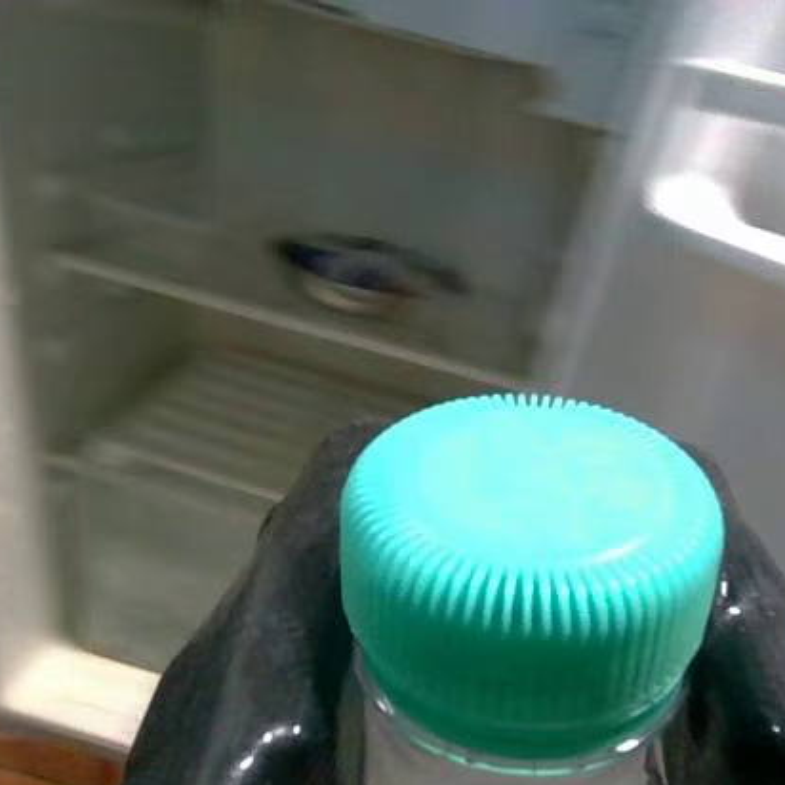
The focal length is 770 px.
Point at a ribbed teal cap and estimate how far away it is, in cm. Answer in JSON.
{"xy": [536, 538], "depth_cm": 5.9}
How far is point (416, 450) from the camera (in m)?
0.067
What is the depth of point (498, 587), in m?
0.056
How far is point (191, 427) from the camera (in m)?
0.738
